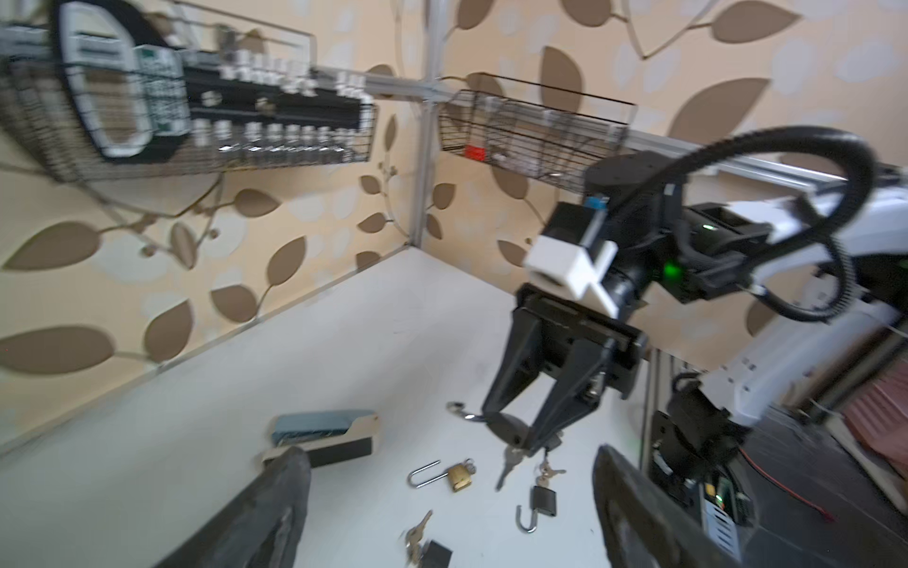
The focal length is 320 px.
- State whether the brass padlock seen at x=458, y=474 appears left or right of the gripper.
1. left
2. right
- 2
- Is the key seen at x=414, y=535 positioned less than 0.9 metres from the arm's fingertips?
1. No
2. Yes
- 2
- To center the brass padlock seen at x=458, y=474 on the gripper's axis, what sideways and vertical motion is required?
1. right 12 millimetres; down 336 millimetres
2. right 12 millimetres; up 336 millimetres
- 1
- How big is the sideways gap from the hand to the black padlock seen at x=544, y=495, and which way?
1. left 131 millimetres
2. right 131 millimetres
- 2
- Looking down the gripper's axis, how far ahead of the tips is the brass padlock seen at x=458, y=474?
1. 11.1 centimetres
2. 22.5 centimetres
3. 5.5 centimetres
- 2
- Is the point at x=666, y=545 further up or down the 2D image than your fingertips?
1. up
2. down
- 2
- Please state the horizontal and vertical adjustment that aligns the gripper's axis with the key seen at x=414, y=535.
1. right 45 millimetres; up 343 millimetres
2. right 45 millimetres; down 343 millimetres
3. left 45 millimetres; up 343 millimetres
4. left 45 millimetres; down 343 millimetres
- 4
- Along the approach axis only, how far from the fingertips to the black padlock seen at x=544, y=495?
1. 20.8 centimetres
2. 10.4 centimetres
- 1
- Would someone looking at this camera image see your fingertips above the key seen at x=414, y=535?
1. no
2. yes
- 2
